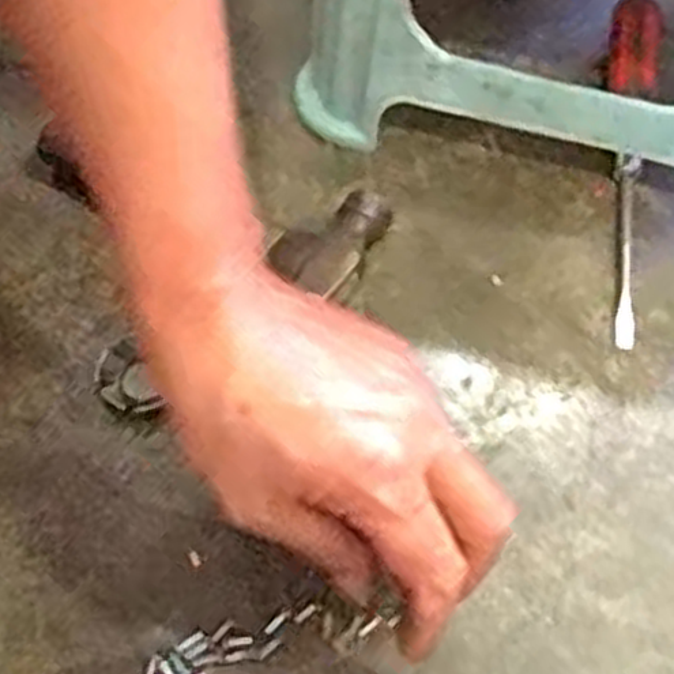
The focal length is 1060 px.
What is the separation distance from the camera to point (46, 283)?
515mm

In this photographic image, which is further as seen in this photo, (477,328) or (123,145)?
(477,328)

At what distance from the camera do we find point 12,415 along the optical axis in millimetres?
482

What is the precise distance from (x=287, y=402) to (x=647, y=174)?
0.907 ft

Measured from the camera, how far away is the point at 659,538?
0.44 m

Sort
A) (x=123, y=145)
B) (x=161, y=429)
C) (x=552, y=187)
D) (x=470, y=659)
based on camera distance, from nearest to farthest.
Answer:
(x=123, y=145) < (x=470, y=659) < (x=161, y=429) < (x=552, y=187)

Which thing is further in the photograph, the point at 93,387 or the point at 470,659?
the point at 93,387

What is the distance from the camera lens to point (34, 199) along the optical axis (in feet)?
1.77

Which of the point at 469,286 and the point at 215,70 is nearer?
the point at 215,70

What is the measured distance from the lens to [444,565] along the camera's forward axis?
35.2 cm

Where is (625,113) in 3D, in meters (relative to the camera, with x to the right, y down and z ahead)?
(0.130, -0.101, 0.474)

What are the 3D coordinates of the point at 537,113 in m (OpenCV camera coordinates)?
(0.093, -0.104, 0.490)

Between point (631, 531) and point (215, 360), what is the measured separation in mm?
209

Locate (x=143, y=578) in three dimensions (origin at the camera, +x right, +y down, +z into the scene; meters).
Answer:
(-0.080, 0.100, 0.442)

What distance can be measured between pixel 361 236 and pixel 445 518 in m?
0.17

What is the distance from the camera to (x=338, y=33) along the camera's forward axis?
1.689ft

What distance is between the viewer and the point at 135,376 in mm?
481

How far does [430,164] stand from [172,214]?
0.24 meters

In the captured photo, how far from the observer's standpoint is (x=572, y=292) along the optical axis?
50.6 cm

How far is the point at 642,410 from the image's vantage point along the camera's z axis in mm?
475

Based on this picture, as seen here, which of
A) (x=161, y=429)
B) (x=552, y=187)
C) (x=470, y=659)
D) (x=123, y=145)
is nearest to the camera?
(x=123, y=145)

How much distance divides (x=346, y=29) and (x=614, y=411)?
0.22 m

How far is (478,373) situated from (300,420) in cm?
16.5
